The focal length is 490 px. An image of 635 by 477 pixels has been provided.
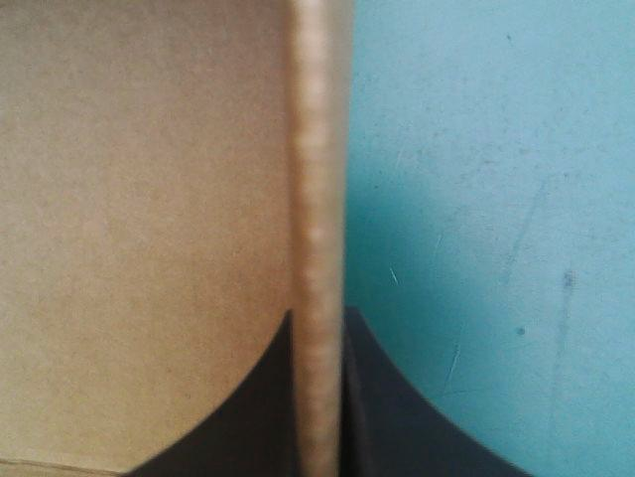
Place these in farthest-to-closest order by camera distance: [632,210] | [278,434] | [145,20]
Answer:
[632,210], [145,20], [278,434]

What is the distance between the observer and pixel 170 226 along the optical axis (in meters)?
0.161

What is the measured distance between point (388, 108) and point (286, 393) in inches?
9.99

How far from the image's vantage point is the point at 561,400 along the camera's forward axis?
0.881 ft

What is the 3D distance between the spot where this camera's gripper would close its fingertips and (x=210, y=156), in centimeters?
7.0

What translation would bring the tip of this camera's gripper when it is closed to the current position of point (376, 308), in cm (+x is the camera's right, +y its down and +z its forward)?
(3.5, 2.4, 17.6)

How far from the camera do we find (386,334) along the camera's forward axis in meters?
0.295

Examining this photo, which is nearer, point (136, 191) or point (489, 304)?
point (136, 191)

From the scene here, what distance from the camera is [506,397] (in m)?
0.276

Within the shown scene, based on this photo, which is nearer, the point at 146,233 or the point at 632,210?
the point at 146,233

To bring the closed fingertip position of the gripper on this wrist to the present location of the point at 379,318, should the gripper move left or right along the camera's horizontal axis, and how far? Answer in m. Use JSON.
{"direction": "right", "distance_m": 0.037}

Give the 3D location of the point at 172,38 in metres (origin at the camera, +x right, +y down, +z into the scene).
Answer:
(-0.043, -0.053, 0.148)

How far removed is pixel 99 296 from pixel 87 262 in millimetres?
12

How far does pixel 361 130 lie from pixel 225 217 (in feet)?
0.571

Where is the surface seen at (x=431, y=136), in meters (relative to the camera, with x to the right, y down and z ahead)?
(0.071, -0.048, 0.302)

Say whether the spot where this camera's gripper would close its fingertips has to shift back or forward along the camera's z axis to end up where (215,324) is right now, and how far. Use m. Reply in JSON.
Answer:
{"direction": "forward", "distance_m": 0.045}

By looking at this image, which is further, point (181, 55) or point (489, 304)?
point (489, 304)

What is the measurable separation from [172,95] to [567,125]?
230mm

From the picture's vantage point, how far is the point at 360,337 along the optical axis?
0.103 metres

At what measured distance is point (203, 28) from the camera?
5.79 inches

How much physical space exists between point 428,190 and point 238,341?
0.172 m

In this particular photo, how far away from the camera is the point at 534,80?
0.290m

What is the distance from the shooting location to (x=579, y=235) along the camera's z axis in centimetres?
27.5

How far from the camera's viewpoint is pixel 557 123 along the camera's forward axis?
285 millimetres

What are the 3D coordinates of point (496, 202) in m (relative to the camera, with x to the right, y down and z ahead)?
(0.106, -0.008, 0.288)

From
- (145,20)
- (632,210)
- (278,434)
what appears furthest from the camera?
(632,210)

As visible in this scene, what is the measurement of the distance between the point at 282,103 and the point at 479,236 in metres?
0.180
